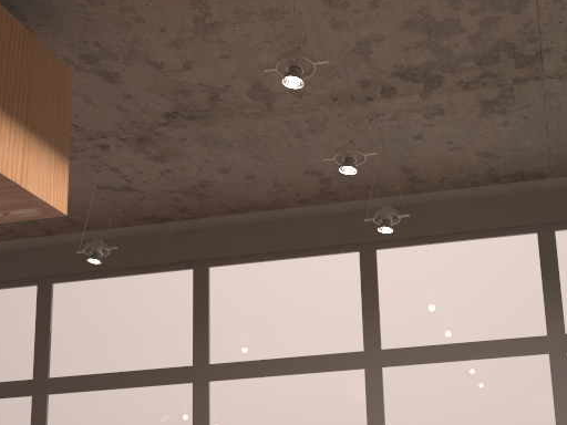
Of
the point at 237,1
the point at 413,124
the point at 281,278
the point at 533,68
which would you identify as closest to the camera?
the point at 237,1

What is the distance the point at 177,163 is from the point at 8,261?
1.67 metres

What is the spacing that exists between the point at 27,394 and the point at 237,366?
1328 millimetres

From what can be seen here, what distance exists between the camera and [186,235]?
234 inches

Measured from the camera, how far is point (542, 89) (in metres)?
4.42

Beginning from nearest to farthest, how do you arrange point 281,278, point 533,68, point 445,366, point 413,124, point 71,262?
point 533,68 < point 413,124 < point 445,366 < point 281,278 < point 71,262

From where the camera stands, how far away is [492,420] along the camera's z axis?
5.13 meters

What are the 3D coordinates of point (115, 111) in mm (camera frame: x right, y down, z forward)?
(-762, -459, 4599)

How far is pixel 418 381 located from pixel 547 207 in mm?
1209

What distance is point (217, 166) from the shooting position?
5.24 meters

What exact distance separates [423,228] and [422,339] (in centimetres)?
64

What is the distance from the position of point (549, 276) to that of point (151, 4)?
2.72 metres

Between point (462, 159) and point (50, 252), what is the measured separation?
264 cm

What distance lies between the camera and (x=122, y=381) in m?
5.81

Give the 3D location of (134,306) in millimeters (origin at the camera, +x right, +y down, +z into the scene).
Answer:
(-892, 566, 5950)

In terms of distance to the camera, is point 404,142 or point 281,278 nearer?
point 404,142

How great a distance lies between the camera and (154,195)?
5.63 m

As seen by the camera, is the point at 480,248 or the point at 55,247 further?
the point at 55,247

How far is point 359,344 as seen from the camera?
5.47m

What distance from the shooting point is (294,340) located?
5589 mm

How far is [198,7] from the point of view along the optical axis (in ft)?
12.3

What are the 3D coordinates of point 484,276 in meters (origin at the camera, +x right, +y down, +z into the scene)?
(1.12, 0.35, 5.39)

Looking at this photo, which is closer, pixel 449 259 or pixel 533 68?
pixel 533 68
